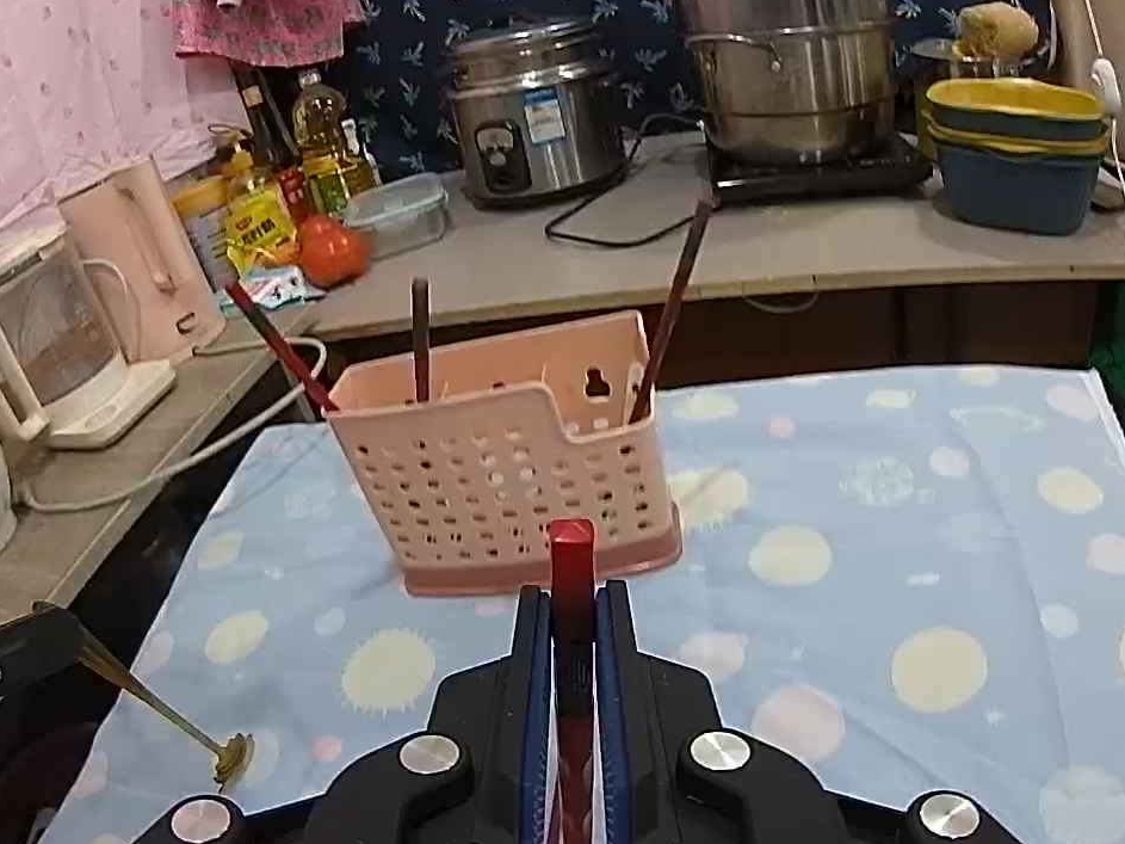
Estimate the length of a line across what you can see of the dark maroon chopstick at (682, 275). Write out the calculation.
True size ≈ 13.6 cm
Edge pixels: (634, 423), (709, 195)
Size in the image = √((709 − 634)² + (423 − 195)²) = 240 px
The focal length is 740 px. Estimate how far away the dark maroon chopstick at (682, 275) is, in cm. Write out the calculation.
Depth = focal length × true size ÷ size in the image = 740 × 13.6 ÷ 240 = 41.9 cm
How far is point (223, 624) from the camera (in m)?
0.49
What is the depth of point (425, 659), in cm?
43.0
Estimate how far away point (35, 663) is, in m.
0.17
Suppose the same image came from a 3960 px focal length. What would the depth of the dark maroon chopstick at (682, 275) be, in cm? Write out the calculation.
Depth = focal length × true size ÷ size in the image = 3960 × 13.6 ÷ 240 = 224.4 cm
